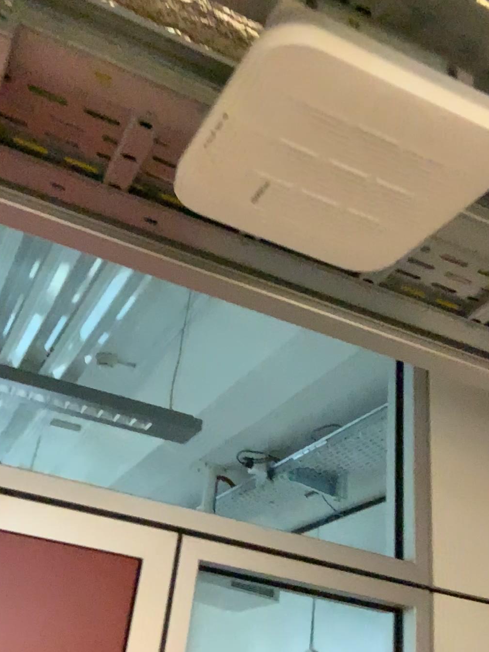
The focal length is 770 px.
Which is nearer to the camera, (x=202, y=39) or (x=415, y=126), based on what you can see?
(x=415, y=126)

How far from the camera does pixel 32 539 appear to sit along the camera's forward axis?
114 cm

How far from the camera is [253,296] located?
928 millimetres

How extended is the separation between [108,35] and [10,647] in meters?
0.82

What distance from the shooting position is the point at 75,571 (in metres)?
1.14

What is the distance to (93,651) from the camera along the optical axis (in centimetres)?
111

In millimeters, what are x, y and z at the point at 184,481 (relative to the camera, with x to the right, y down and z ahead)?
(-289, 744, 3759)

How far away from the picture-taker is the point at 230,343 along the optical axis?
9.04 ft

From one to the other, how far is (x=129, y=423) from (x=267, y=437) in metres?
1.08

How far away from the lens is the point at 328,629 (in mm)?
3084

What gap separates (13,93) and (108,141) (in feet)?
0.32

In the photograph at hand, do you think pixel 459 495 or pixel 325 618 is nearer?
pixel 459 495

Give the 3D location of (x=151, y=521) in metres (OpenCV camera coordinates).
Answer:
(-0.14, 0.30, 1.22)

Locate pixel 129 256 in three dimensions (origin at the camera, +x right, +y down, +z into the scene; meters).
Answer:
(-0.13, -0.08, 0.88)

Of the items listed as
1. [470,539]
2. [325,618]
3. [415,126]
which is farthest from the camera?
[325,618]

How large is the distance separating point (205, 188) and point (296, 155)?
11cm

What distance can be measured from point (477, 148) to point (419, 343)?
448mm

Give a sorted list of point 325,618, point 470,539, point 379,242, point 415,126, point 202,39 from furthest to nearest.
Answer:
1. point 325,618
2. point 470,539
3. point 202,39
4. point 379,242
5. point 415,126

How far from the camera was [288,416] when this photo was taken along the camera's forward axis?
120 inches

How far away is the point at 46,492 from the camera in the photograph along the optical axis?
1.18m

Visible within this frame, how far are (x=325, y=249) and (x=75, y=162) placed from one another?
0.27 metres

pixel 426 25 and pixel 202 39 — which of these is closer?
pixel 426 25

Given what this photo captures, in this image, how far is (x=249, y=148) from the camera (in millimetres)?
590
